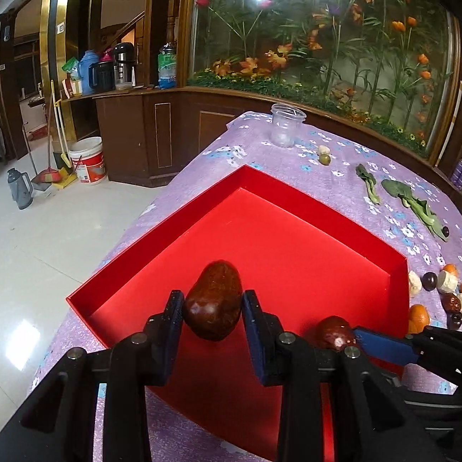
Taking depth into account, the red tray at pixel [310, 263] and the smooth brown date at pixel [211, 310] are 5.5 in apart.
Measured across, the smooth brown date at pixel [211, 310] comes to 1.1 in.
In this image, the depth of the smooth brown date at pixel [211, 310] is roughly 4.0 in.
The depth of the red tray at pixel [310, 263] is 8.0 in.
